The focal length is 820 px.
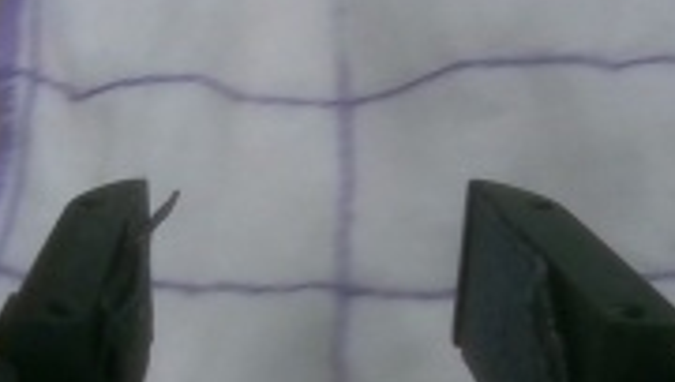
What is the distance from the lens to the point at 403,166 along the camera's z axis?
174 millimetres

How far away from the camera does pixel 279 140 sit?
0.177m

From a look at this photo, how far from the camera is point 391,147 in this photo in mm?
176

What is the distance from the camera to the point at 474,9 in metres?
0.194

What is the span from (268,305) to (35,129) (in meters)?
0.068

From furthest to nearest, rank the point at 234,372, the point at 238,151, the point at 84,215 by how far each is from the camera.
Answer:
1. the point at 238,151
2. the point at 234,372
3. the point at 84,215

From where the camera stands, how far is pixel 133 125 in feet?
0.584

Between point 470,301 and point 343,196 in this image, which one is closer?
point 470,301

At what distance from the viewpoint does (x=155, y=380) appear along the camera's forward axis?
0.151 m

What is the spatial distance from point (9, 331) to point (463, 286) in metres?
0.062

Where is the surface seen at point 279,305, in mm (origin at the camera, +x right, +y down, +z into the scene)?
(-12, 22, 159)

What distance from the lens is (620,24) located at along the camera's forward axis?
0.630ft

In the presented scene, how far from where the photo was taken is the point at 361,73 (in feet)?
0.606

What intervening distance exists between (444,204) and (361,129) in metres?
0.024

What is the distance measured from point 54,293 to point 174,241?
3.61 inches

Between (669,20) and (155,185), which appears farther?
(669,20)

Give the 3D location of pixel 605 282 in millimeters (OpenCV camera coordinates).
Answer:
(25, 9, 80)

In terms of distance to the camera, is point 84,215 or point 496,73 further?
point 496,73

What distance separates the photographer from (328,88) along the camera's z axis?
7.20 inches

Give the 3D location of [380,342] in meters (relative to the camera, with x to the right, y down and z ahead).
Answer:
(0.007, 0.029, 0.156)

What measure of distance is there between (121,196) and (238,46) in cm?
10.0

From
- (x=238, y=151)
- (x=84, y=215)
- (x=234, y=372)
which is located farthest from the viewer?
(x=238, y=151)

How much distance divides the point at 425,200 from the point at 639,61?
5.9 centimetres
